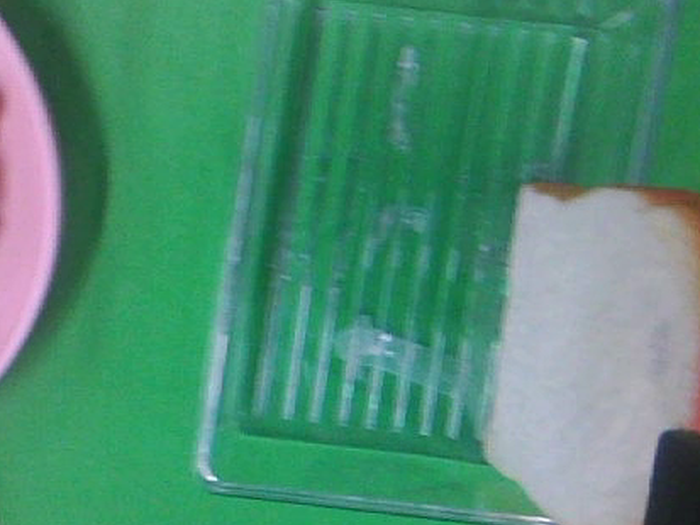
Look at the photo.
Which one is closer up, the spot at (112, 434) or the spot at (650, 281)? -> The spot at (650, 281) is nearer the lens.
Need depth of the spot at (278, 442) from the camera. (Unit: inches) -> 13.2 inches from the camera.
I'd like the distance from the camera to the spot at (299, 500). (Unit: inches) -> Depth: 13.3 inches.
what depth is the spot at (102, 129) at
(Unit: inches) -> Its depth is about 12.7 inches.
From the camera's point of view, is the spot at (212, 309) more than 10 inches away? Yes or no? -> Yes
Tell me the distance between the camera and the spot at (166, 173). (Unit: inches) -> 12.8 inches, roughly.
Please give distance of the spot at (212, 309) from the spot at (102, 129). (Unit: inches) -> About 3.2 inches, straight-line.
So how far is the spot at (650, 281) from the spot at (112, 434) in inches? -> They're about 8.3 inches apart.
